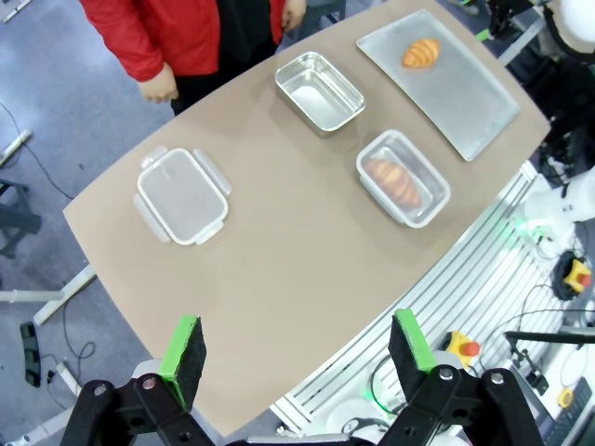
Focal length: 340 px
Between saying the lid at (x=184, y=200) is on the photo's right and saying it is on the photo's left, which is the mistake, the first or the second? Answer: The first.
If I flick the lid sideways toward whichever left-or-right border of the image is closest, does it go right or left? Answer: Left.
